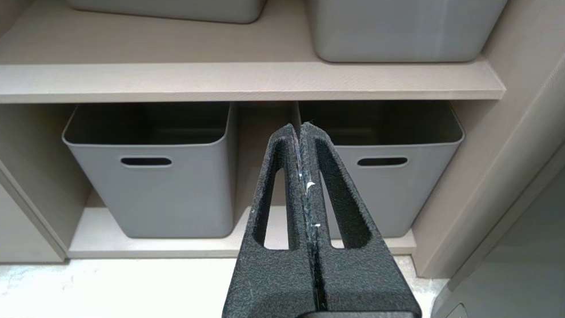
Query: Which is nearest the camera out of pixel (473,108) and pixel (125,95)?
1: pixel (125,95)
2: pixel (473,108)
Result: 1
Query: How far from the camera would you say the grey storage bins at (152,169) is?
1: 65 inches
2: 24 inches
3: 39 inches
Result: 2
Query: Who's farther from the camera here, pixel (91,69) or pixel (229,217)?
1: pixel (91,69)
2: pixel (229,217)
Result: 2
